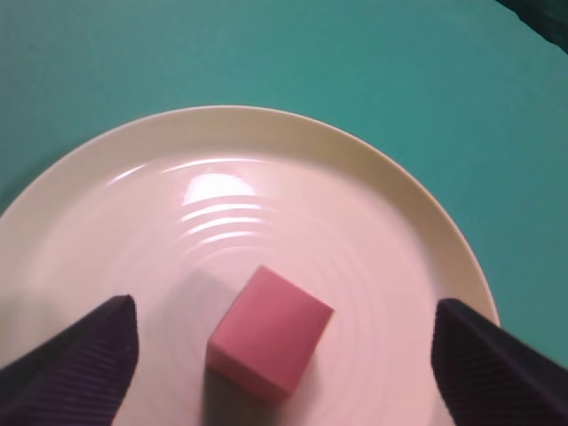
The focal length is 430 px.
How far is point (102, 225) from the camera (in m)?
0.173
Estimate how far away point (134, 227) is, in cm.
17.6
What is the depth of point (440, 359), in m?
0.111
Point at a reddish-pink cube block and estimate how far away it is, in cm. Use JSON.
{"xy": [261, 346], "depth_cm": 13.1}
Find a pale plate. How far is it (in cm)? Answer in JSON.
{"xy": [164, 212], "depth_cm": 18.2}
